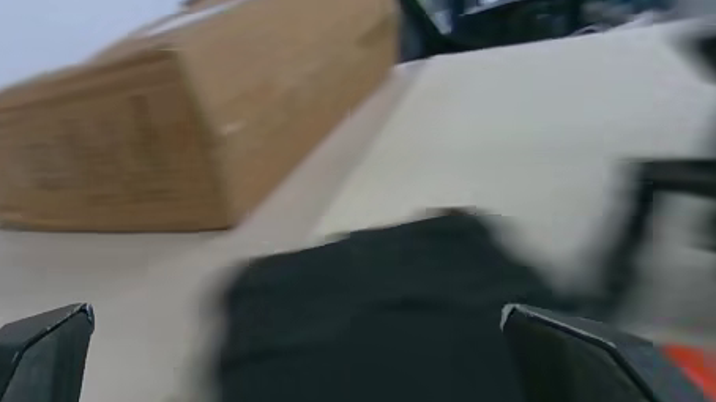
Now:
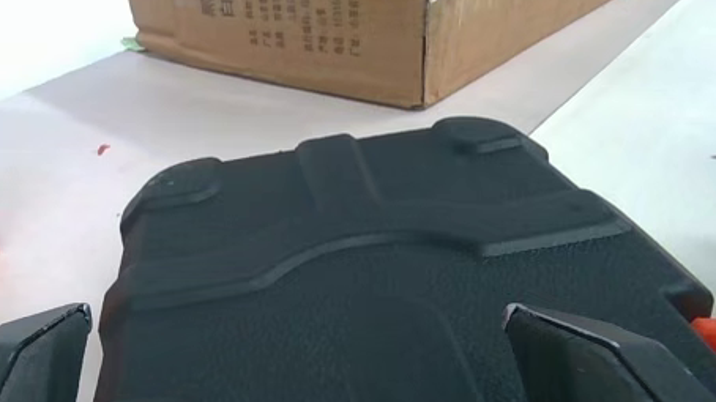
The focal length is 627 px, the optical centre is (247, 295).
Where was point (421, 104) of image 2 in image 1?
[229, 225]
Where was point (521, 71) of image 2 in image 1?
[299, 182]
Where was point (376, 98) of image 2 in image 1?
[196, 228]
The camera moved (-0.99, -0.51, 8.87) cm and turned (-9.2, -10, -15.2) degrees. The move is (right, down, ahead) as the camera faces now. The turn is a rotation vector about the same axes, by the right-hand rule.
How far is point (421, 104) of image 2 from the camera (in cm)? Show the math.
In image 1: (229, 225)
Lens distortion: small
Corrected for the turn = (229, 225) rotated by (9.2, 10, 15.2) degrees = (373, 132)
Parallax in x = 373 - 421 = -48 px
Pixels from centre = 373 - 247 = 126 px
Depth = (focal length * move right - pixels from centre * move ahead) / parallax = (627 * (-0.99) - 126 * 8.87) / (-48) = (-620.73 - 1117.62) / (-48) = -1738.35 / (-48) = 36.2 cm
